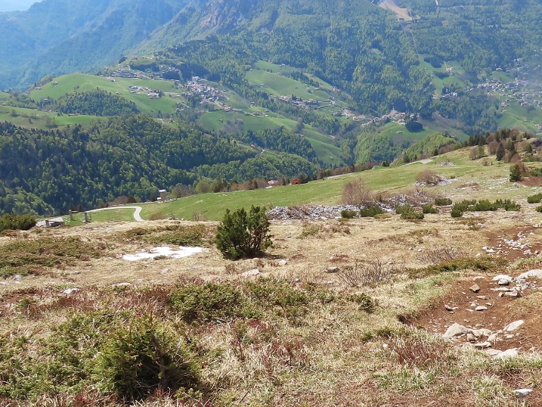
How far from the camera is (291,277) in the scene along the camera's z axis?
1748 cm

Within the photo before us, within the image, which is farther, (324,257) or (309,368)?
(324,257)

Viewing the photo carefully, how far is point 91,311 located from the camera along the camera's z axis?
38.2ft

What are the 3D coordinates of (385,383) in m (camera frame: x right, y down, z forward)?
(2.02, 3.13, 7.51)

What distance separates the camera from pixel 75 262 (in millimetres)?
23057

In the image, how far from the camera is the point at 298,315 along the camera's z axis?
1153 centimetres

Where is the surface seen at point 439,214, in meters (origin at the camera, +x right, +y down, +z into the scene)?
(17.22, 1.24, 42.89)

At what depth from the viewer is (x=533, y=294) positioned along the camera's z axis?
38.6ft

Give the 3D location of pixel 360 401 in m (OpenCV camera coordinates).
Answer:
(1.48, 3.23, 7.14)

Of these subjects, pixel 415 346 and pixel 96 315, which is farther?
pixel 96 315

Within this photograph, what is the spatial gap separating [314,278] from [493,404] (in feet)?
36.3

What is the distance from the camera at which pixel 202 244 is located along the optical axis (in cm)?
2811

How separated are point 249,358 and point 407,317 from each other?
473 centimetres

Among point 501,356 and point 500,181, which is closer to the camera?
point 501,356

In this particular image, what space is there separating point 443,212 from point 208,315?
38613 mm

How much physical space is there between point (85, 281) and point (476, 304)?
14.6m

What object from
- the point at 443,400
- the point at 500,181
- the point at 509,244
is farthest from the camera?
the point at 500,181

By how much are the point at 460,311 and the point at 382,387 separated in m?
5.75

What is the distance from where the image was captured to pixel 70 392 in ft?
25.6

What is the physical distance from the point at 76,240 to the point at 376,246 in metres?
16.3

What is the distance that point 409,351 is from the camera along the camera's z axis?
336 inches

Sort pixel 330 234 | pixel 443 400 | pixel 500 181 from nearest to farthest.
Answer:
1. pixel 443 400
2. pixel 330 234
3. pixel 500 181

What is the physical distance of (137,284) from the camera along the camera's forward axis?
1748cm
